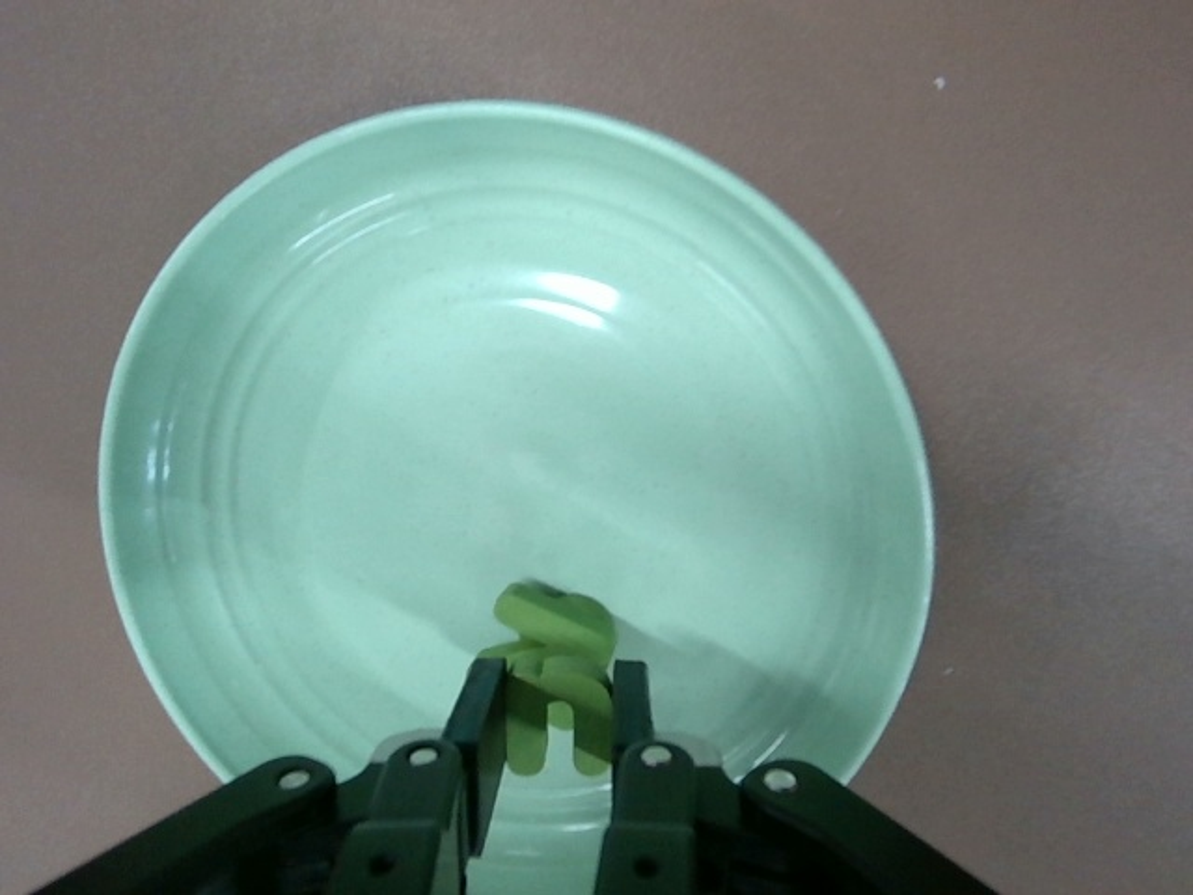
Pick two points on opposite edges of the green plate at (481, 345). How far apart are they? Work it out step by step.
Actual size: about 18.9 cm
Edges: (103, 440), (919, 440)
Size in pixels = 919 - 103 = 816 px
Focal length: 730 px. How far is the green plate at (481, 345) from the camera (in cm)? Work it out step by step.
Distance from the camera = focal length * actual size / size in pixels = 730 * 18.9 / 816 = 16.9 cm
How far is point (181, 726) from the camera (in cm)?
18.8
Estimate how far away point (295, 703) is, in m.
0.206
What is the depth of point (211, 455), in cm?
19.1
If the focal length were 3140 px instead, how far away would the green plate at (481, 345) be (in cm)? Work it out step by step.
Distance from the camera = focal length * actual size / size in pixels = 3140 * 18.9 / 816 = 72.7 cm
